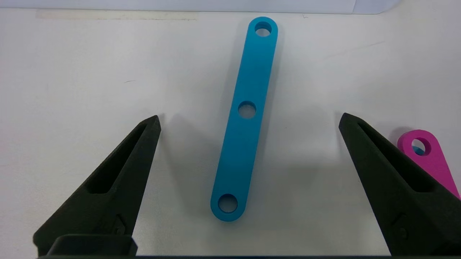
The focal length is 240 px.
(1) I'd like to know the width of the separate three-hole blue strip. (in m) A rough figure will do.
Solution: 0.02 m
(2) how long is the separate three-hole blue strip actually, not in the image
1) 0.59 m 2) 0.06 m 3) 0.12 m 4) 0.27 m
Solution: 3
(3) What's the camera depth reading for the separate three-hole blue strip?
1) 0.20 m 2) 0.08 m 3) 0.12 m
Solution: 3
